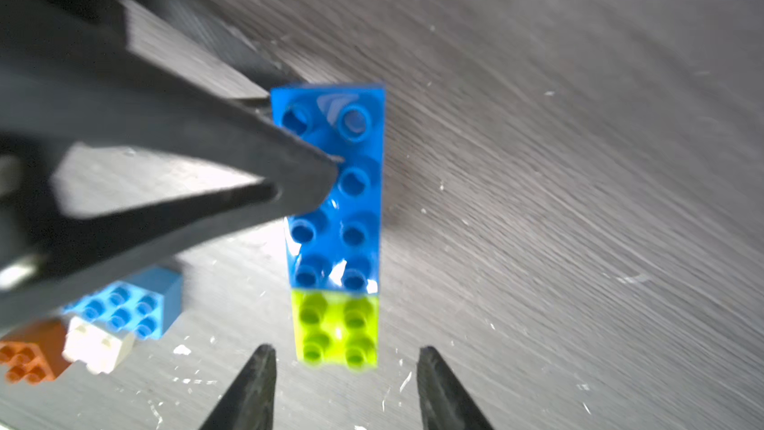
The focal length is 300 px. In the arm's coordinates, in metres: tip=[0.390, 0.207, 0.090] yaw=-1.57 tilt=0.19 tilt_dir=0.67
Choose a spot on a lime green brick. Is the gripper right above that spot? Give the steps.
Lime green brick: pixel (333, 316)
Where the gripper would land: (380, 331)
Error right in the image ~ -0.016 m
Error up in the image ~ 0.004 m
Image right, in the arm's axes = (cos(yaw), sin(yaw)) = (cos(-1.57), sin(-1.57)) = (0.001, -1.000)
Image up, in the arm's axes = (-sin(yaw), cos(yaw)) = (1.000, 0.001)
Move = error right * image right + error up * image up = -0.016 * (0.001, -1.000) + 0.004 * (1.000, 0.001) = (0.004, 0.016) m
Target = tip + move = (0.390, 0.207) + (0.004, 0.016) = (0.394, 0.223) m
Length of the move = sqrt(0.004**2 + 0.016**2) = 0.016 m
Lined up (within 0.02 m)? 0.016 < 0.02, so yes
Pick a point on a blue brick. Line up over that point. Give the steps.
Blue brick: pixel (349, 267)
Where the gripper would land: (380, 331)
Error right in the image ~ -0.010 m
Error up in the image ~ 0.024 m
Image right, in the arm's axes = (cos(yaw), sin(yaw)) = (cos(-1.57), sin(-1.57)) = (0.001, -1.000)
Image up, in the arm's axes = (-sin(yaw), cos(yaw)) = (1.000, 0.001)
Move = error right * image right + error up * image up = -0.010 * (0.001, -1.000) + 0.024 * (1.000, 0.001) = (0.024, 0.010) m
Target = tip + move = (0.390, 0.207) + (0.024, 0.010) = (0.414, 0.217) m
Length of the move = sqrt(0.024**2 + 0.010**2) = 0.026 m
Lined up before the move (within 0.02 m)? 0.026 >= 0.02, so no
